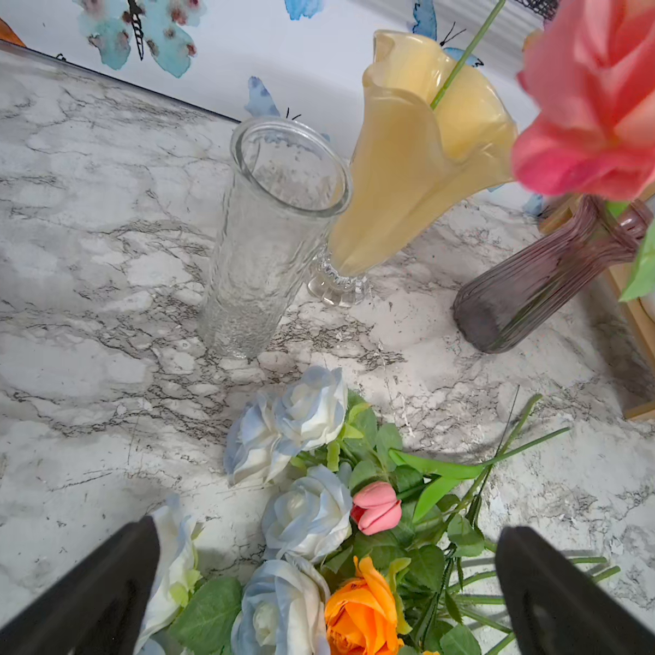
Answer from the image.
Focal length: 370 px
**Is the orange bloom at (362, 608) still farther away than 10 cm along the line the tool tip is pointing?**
No

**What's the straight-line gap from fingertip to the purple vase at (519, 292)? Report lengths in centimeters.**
The fingertips are 40.1 cm from the purple vase at (519, 292).

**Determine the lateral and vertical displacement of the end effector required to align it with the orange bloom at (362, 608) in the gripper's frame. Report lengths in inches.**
To line the gripper up with the orange bloom at (362, 608) in its own frame, it should move 0.9 in right and 6.4 in down.

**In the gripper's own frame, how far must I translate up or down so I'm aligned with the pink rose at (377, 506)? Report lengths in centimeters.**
In the end effector's frame, the vertical correction needed to align with the pink rose at (377, 506) is 15.2 cm down.

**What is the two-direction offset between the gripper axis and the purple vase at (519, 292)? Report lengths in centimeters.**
The sideways and vertical offset from the gripper's axis to the purple vase at (519, 292) is 22.0 cm right and 6.1 cm down.

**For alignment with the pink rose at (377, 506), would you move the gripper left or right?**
Looks like right.

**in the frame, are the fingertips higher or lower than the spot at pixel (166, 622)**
The fingertips are higher in the frame.

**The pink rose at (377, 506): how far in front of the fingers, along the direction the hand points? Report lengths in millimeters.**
About 135 mm.

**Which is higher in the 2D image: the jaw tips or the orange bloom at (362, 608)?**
The jaw tips are higher in the 2D image.

